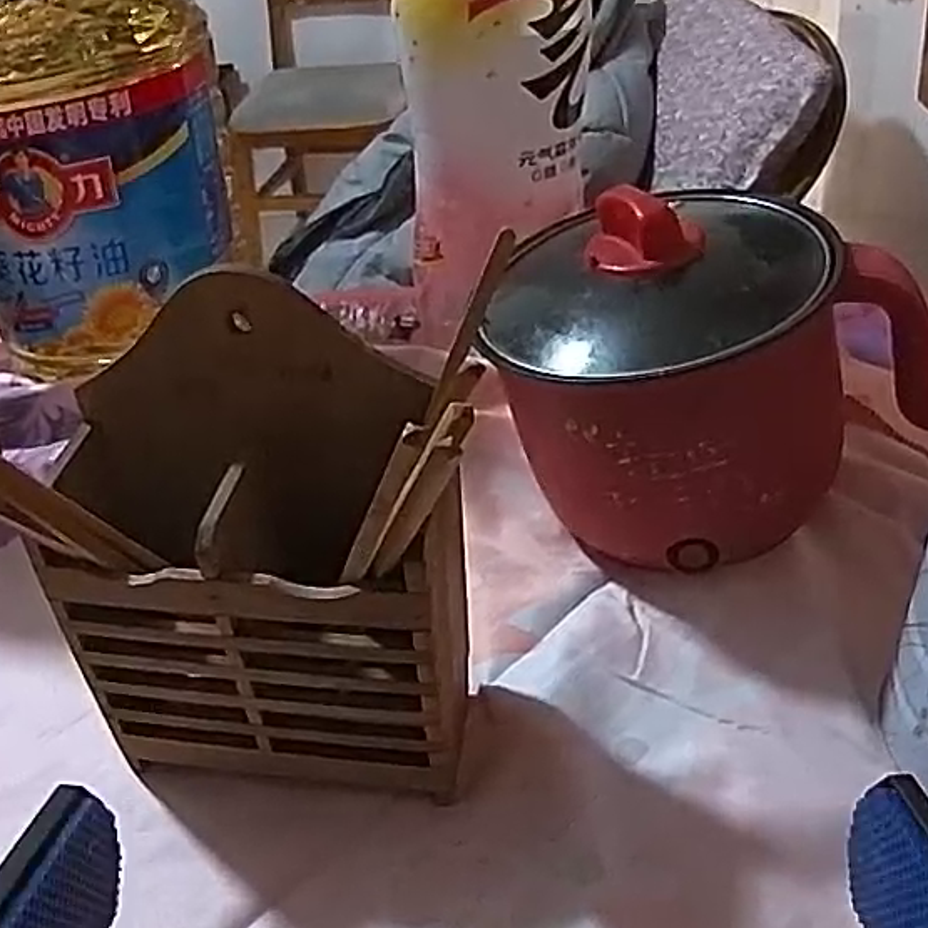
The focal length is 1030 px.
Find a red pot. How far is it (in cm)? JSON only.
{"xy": [686, 382], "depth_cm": 39.1}
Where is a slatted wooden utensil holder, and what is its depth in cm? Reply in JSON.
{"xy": [270, 599], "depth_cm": 33.3}
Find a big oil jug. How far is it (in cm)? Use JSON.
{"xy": [76, 151], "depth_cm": 49.2}
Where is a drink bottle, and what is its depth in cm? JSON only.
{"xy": [492, 64], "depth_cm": 47.9}
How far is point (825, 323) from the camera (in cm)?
40.9
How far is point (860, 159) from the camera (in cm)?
139.7
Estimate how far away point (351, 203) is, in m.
1.21
